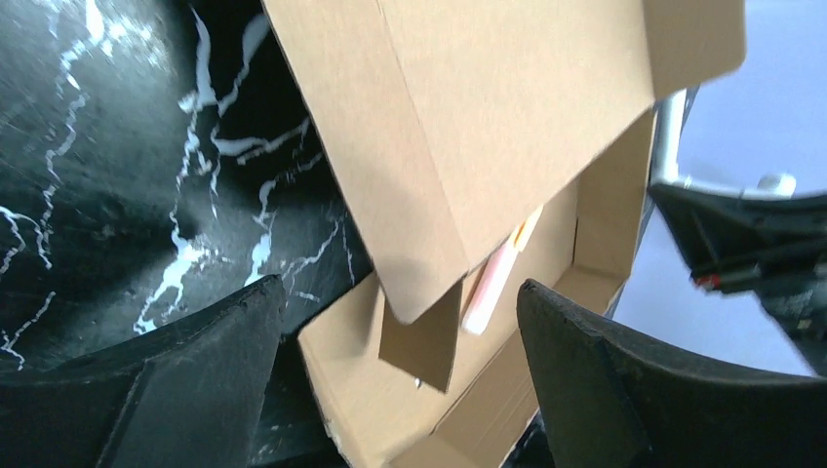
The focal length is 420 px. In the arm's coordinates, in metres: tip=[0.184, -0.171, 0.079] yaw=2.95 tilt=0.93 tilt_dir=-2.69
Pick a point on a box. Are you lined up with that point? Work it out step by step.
Box: at (481, 99)
Where the gripper would land if lowered vertically: (387, 283)
Gap right in the image ≈ 0.081 m
Gap up in the image ≈ 0.059 m
Image right, in the arm's axes = (cos(yaw), sin(yaw)) = (cos(2.95), sin(2.95)) = (-0.982, 0.190)
Image up, in the arm's axes = (-sin(yaw), cos(yaw)) = (-0.190, -0.982)
Move = gap right · image right + gap up · image up = 0.081 · (-0.982, 0.190) + 0.059 · (-0.190, -0.982) = (-0.091, -0.043) m
New position = tip + move = (0.184, -0.171) + (-0.091, -0.043) = (0.093, -0.214) m
Length of the move = √((-0.091)² + (-0.043)²) = 0.101 m
Lined up (within 0.02 m)? 0.101 ≥ 0.02, so no
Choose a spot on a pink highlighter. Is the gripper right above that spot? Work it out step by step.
Pink highlighter: at (500, 262)
Where the gripper would land if lowered vertically: (387, 283)
Gap right in the image ≈ 0.175 m
Gap up in the image ≈ -0.068 m (as if seen from straight overhead; perspective puts the point's pixel above the landing spot)
Image right, in the arm's axes = (cos(yaw), sin(yaw)) = (cos(2.95), sin(2.95)) = (-0.982, 0.190)
Image up, in the arm's axes = (-sin(yaw), cos(yaw)) = (-0.190, -0.982)
Move = gap right · image right + gap up · image up = 0.175 · (-0.982, 0.190) + (-0.068) · (-0.190, -0.982) = (-0.159, 0.100) m
New position = tip + move = (0.184, -0.171) + (-0.159, 0.100) = (0.025, -0.071) m
Length of the move = √((-0.159)² + 0.100²) = 0.188 m
Lined up (within 0.02 m)? 0.188 ≥ 0.02, so no
